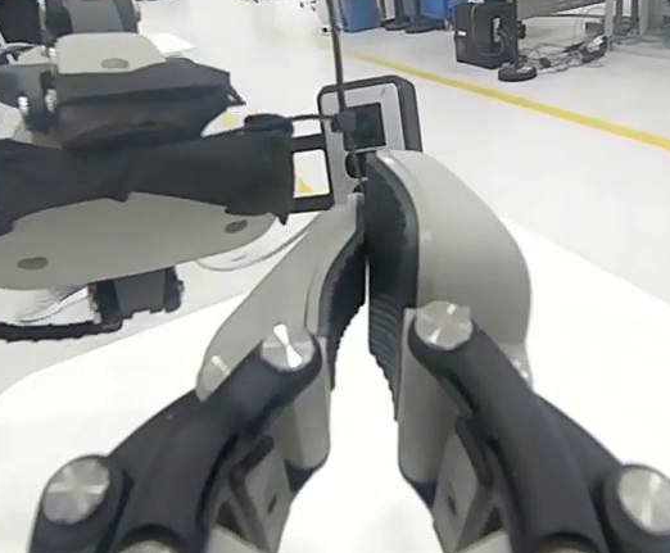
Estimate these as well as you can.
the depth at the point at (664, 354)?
48.7 centimetres.
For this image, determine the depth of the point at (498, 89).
329.5 centimetres.
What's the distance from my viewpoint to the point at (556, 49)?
362.1 centimetres.
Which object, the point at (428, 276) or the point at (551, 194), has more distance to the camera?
The point at (551, 194).
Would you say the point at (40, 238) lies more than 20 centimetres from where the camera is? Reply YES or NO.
NO.
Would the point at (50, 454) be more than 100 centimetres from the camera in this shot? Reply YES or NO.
NO.
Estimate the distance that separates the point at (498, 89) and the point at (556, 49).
73.3 centimetres.
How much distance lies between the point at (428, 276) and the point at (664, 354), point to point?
47.4 centimetres.
